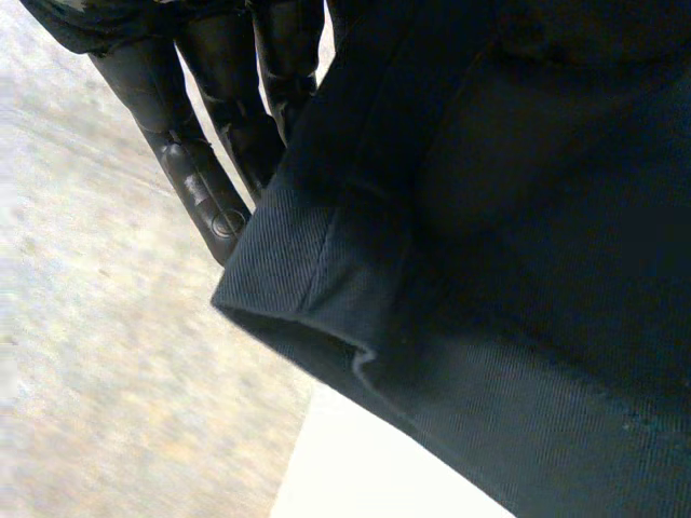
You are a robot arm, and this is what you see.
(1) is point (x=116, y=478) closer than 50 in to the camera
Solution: yes
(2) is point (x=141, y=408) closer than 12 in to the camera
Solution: no
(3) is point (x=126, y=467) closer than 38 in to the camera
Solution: yes
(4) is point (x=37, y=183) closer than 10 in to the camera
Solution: no
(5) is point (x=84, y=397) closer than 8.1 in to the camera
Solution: no
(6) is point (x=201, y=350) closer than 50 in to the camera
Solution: yes
